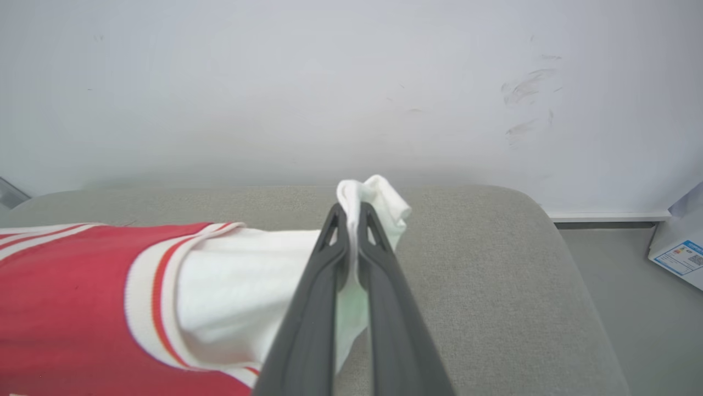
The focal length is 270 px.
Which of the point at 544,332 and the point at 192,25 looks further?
the point at 192,25

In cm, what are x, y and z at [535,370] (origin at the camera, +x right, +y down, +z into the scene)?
(20.3, 19.1, 28.0)

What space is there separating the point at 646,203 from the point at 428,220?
671mm

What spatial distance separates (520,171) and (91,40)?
0.863 meters

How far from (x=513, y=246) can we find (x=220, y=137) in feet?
1.906

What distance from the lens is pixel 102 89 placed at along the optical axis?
1.630 feet

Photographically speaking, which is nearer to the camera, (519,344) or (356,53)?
(519,344)

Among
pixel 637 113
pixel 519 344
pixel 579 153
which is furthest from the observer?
pixel 579 153

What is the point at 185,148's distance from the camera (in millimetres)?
598

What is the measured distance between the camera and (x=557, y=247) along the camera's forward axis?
14.90 inches

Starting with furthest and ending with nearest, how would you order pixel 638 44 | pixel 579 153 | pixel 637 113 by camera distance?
pixel 579 153 → pixel 637 113 → pixel 638 44

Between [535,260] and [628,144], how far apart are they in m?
0.398

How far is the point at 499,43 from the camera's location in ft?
1.316

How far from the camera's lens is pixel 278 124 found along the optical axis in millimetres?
537

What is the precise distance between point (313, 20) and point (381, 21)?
10.2cm

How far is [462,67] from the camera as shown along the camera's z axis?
433 millimetres

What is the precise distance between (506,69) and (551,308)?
363mm

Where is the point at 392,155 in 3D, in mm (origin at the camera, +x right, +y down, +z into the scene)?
(92, -87, 579)

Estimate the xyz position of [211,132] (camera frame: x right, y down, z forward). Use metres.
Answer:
(-0.295, -0.133, 0.561)

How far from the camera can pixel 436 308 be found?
12.87 inches

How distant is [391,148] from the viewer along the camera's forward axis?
0.565 meters

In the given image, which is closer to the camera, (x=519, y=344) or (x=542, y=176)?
(x=519, y=344)

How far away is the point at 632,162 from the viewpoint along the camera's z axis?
0.548 m
